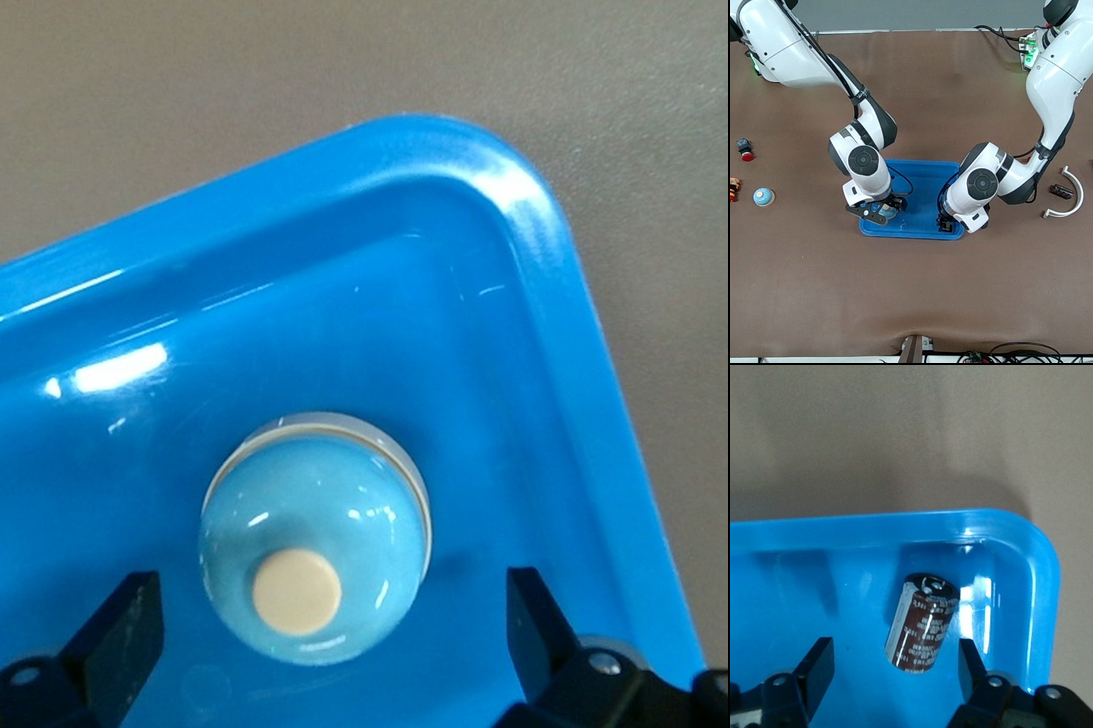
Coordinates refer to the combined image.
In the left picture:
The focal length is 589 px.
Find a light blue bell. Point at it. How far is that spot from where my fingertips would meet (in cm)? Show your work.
Where the fingertips would meet: at (334, 580), depth ~ 16.4 cm
Light blue bell: at (317, 539), depth ~ 13.1 cm
Forward = object depth - fingertip depth = 13.1 - 16.4 = -3.3 cm
Right of the fingertips ~ -0.1 cm
Down from the fingertips ~ -2.1 cm
Total distance = sqrt(forward**2 + right**2 + down**2) = sqrt((-3.3)**2 + (-0.1)**2 + (-2.1)**2) = 3.9 cm
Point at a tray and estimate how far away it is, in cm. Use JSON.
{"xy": [551, 258], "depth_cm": 12.8}
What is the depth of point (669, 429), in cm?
16.4
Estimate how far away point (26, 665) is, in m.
0.104
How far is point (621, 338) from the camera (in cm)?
16.2
